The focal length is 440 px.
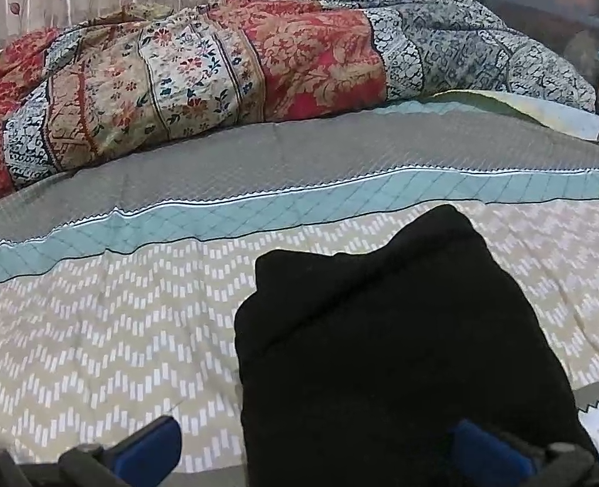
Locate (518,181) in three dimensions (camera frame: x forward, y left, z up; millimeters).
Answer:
(540, -294, 94)

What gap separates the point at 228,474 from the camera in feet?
0.805

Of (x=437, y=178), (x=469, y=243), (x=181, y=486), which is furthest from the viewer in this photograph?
(x=437, y=178)

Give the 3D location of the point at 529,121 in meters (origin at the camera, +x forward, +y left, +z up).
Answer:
(0.709, -0.414, 0.241)

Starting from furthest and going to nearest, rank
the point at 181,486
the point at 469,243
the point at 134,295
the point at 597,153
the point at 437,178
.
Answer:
the point at 597,153 → the point at 437,178 → the point at 134,295 → the point at 469,243 → the point at 181,486

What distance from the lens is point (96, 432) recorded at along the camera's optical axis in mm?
270

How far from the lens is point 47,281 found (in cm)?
42.1

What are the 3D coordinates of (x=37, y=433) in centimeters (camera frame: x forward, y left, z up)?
(26.3, 20.0, -13.2)

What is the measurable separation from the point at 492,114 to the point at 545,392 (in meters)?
0.674

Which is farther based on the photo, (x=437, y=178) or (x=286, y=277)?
(x=437, y=178)

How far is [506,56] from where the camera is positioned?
0.772 m

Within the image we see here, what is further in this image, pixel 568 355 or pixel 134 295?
pixel 134 295

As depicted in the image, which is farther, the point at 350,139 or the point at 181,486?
the point at 350,139

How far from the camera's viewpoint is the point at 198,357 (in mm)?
327

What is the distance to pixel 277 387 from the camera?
22.8 cm

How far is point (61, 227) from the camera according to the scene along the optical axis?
1.682ft

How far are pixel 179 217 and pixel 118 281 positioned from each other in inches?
4.65

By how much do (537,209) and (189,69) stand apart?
0.544 metres

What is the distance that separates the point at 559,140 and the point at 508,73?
210 mm

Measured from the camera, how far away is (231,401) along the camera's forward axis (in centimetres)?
29.3

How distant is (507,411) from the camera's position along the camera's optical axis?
6.96 inches

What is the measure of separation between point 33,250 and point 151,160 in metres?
0.228

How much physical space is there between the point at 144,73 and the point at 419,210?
1.597ft
